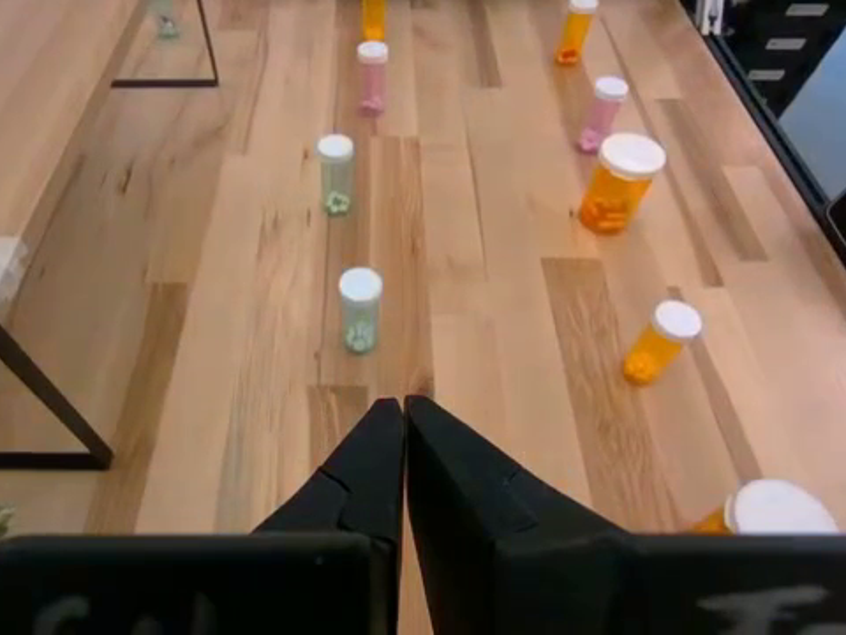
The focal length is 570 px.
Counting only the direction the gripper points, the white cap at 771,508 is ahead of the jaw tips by 12.4 centimetres.
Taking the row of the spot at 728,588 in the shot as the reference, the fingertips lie above it.
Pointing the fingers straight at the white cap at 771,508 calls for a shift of 18.9 centimetres to the right and 11.8 centimetres down.
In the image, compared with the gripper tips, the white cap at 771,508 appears lower.
